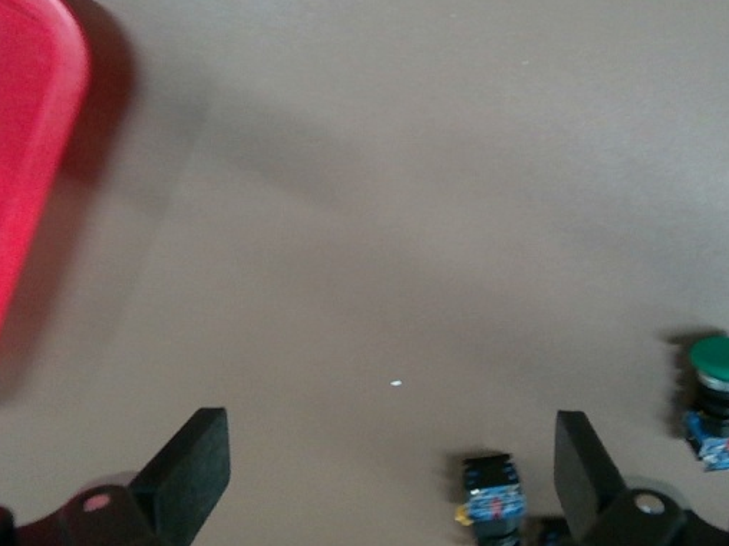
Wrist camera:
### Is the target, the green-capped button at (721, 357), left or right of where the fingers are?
Right

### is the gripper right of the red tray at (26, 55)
Yes

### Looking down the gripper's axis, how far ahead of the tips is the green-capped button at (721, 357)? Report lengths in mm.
159 mm

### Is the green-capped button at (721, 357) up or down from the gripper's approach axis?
Down

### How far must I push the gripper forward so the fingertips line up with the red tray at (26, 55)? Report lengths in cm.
13.0 cm

